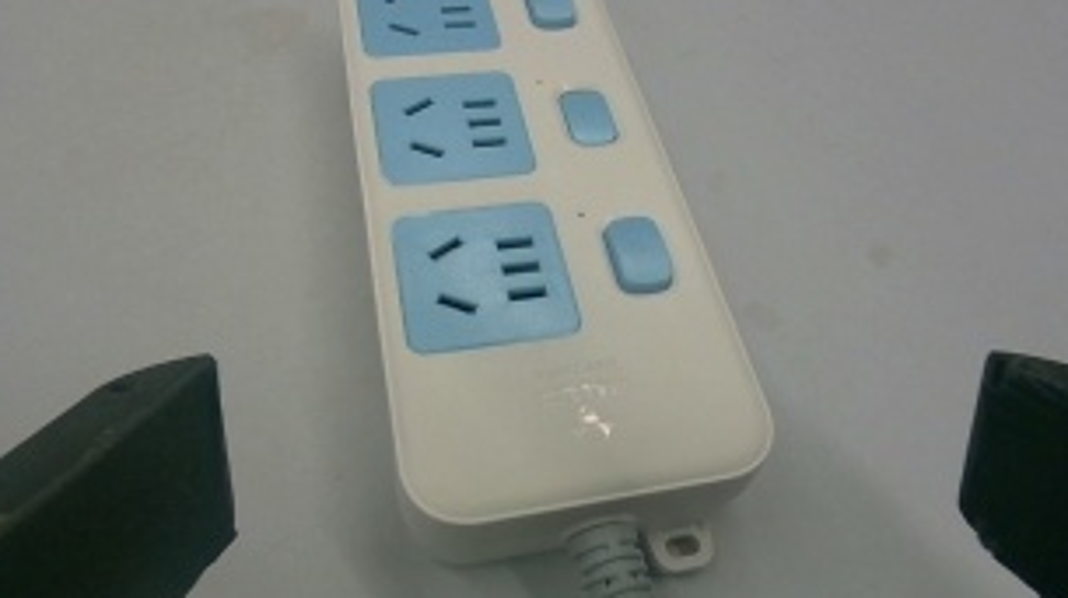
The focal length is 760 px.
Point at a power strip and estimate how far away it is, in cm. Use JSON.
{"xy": [576, 403], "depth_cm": 14.0}
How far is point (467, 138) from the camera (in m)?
0.172
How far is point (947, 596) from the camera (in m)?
0.157
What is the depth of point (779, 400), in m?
0.178
